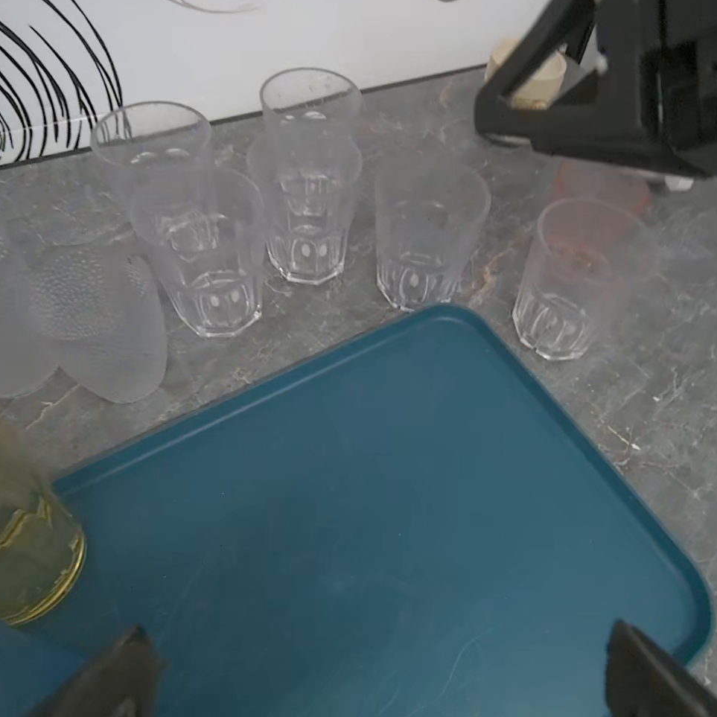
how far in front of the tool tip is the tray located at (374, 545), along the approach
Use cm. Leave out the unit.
16.1
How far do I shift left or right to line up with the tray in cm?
0.2 left
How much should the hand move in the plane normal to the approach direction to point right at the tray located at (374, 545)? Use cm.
0.2 left, 13.8 down
